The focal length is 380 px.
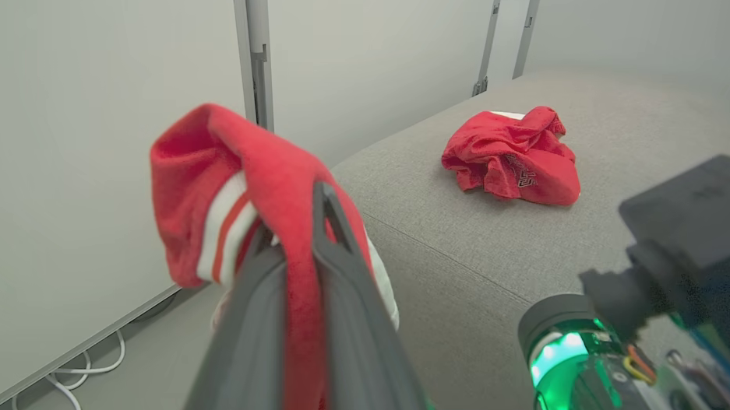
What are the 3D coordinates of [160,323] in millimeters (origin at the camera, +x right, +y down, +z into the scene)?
(-417, 246, 749)

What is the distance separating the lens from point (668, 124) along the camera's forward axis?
74.5 cm

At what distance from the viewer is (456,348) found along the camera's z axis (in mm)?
467

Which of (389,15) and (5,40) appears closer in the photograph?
(5,40)

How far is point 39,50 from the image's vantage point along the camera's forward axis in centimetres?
40.5

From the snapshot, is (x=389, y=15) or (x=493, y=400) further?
(x=389, y=15)

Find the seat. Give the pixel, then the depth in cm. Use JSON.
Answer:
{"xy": [633, 126], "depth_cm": 72.7}

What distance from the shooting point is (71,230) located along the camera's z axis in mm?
523

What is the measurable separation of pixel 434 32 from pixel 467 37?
23.0 cm

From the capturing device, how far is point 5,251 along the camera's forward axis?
45.8 cm

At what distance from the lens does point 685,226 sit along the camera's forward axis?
0.269ft

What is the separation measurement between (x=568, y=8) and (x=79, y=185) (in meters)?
1.469

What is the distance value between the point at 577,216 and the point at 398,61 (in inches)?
28.40

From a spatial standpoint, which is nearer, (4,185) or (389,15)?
(4,185)

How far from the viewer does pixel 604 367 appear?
14.6 cm

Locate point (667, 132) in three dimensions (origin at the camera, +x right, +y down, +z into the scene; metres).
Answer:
(0.529, -0.129, 0.712)

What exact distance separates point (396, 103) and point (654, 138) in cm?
63.1

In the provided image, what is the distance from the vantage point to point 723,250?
74 mm
